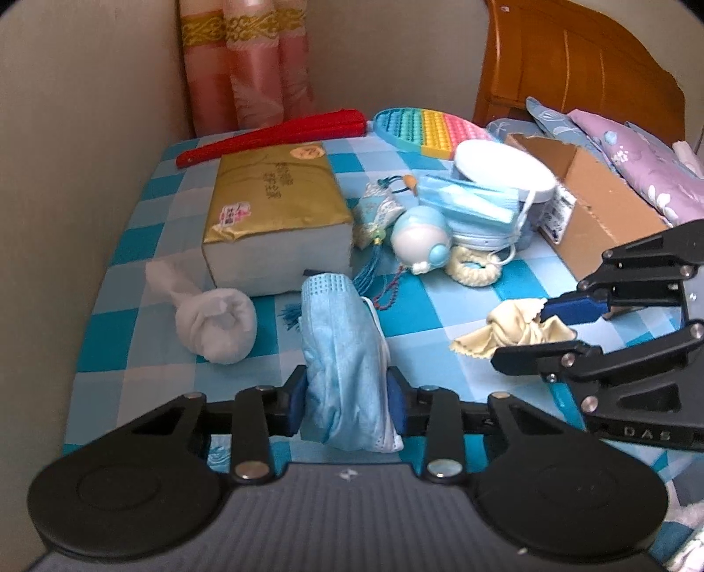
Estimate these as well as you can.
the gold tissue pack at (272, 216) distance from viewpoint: 20 cm
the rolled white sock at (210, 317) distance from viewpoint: 18 cm
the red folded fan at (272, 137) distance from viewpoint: 40 cm
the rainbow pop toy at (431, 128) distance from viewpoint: 46 cm
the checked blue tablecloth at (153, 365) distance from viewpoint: 19 cm
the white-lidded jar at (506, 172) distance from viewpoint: 24 cm
